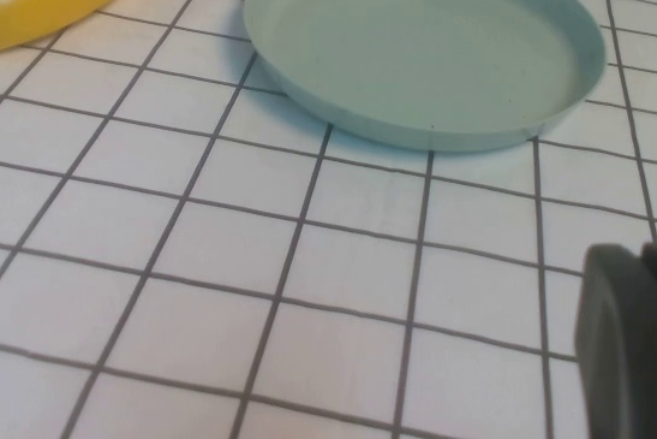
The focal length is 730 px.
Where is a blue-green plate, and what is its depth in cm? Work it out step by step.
Location: (416, 42)
Edge pixels: (244, 14), (602, 73)
Size in the image = √((602 - 244)² + (73 - 14)²) = 363 px
Physical size ≈ 18.7 cm
Distance from the camera = focal length · physical size / size in the image = 730 · 18.7 / 363 = 37.6 cm
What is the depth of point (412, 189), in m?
0.326
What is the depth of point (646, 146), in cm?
36.4
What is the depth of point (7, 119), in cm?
33.5
